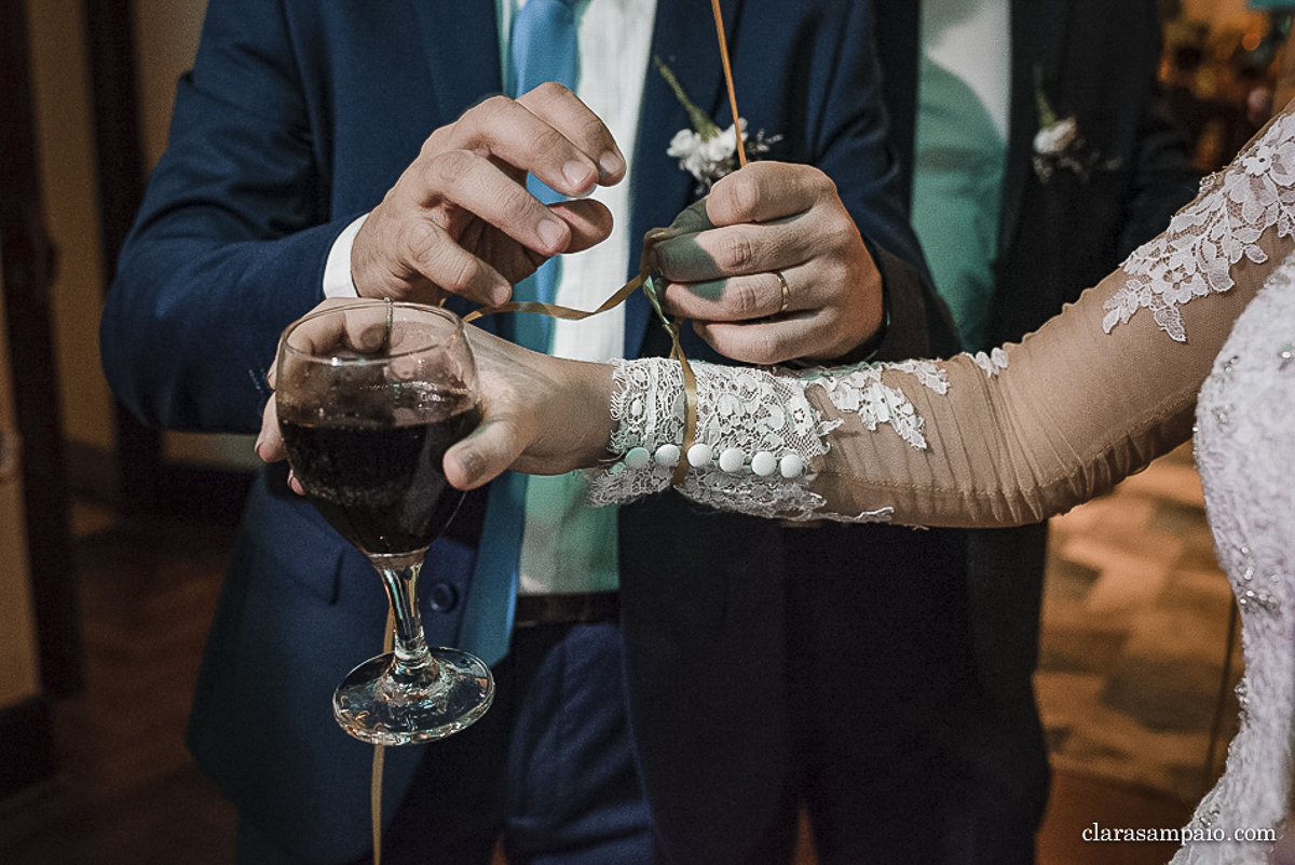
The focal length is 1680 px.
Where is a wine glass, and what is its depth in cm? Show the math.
Location: (387, 491)
Endpoints: (364, 300), (419, 740)
Size in the image = sqrt((419 - 364)^2 + (740 - 300)^2) = 443 px
Real size ≈ 16.1 cm
Distance from the camera = focal length * real size / size in the image = 1680 * 16.1 / 443 = 61.1 cm
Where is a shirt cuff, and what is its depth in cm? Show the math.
Location: (342, 264)
Endpoints: (335, 297), (360, 216)
Size in the image = sqrt((360 - 335)^2 + (297 - 216)^2) = 85 px
Real size ≈ 3.7 cm
Distance from the camera = focal length * real size / size in the image = 1680 * 3.7 / 85 = 73.1 cm
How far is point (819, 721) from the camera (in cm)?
87.9
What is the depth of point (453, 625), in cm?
80.5
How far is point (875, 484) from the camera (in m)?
0.746
